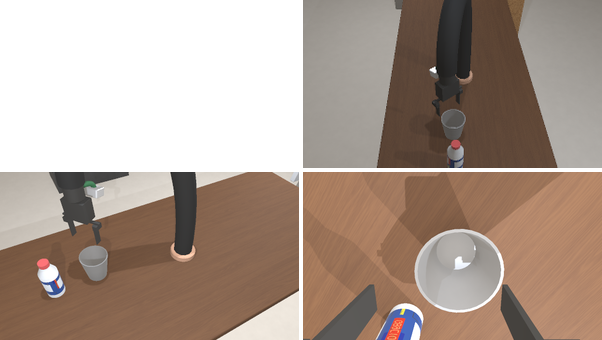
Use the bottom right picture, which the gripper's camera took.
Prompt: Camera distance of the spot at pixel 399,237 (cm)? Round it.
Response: 26 cm.

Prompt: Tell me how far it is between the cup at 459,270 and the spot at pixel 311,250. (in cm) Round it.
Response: 21 cm.

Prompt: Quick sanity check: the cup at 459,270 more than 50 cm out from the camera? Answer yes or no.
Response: No.

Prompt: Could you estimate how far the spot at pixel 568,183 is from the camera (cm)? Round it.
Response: 25 cm.

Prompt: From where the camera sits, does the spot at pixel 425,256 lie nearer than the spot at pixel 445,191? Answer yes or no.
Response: Yes.

